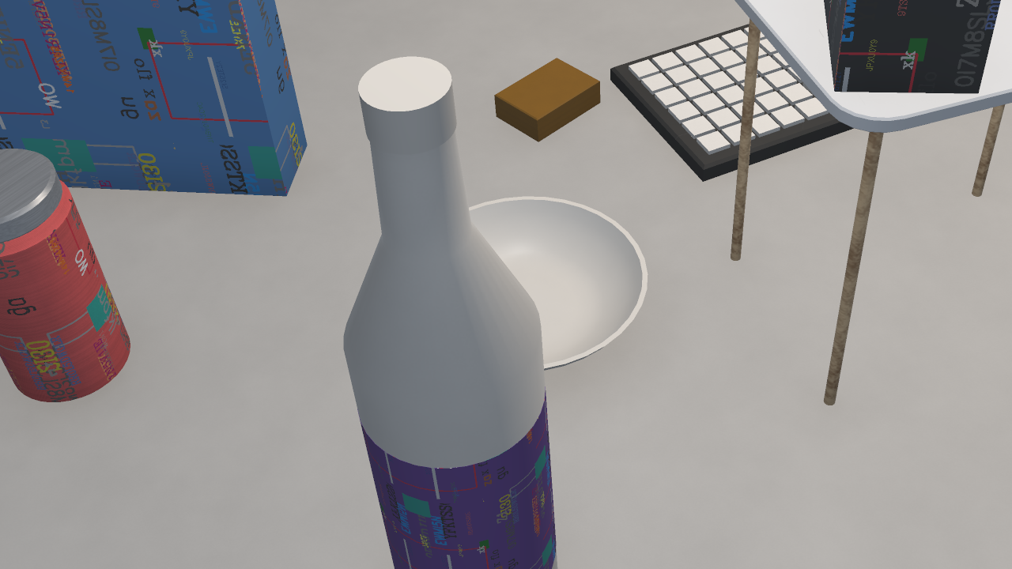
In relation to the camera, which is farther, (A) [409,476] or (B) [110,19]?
(B) [110,19]

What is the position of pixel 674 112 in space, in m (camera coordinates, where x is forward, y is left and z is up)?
(0.845, -0.114, 0.116)

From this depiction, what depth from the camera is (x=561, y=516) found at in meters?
0.638

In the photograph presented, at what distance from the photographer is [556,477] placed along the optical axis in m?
0.656

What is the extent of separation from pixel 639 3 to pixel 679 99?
153mm

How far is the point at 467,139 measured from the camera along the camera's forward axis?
0.867 metres

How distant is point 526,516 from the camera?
0.519 m

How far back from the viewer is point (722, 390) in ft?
2.266

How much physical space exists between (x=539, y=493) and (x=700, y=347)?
0.730 ft

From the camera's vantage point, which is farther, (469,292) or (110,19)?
(110,19)

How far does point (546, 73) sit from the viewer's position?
2.894 ft

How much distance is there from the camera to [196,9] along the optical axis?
0.738m

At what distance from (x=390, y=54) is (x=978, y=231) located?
443 millimetres

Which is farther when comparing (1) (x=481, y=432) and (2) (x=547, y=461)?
(2) (x=547, y=461)

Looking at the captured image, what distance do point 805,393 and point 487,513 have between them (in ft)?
0.832

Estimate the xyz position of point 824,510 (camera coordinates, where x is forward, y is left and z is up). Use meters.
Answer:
(0.630, -0.160, -0.114)

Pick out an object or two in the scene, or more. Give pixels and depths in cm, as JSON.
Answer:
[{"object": "bottle", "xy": [445, 351], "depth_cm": 44.4}]

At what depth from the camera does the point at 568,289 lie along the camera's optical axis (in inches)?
29.49
